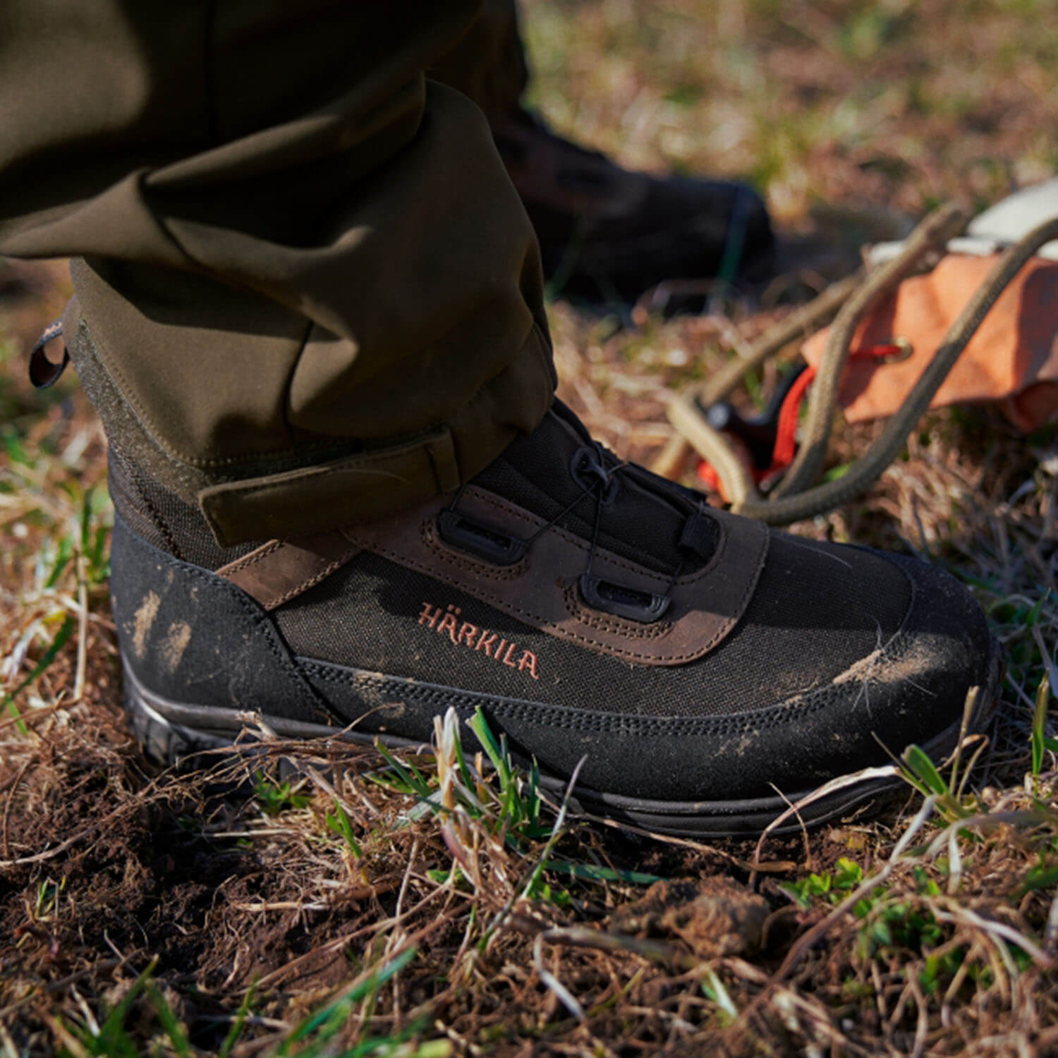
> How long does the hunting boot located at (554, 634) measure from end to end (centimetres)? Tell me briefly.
Looks like 31.0 cm.
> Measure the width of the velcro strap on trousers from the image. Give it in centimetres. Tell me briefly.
2.1 cm wide.
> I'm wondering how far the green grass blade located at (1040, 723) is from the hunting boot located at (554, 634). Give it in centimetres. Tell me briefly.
16.8 cm
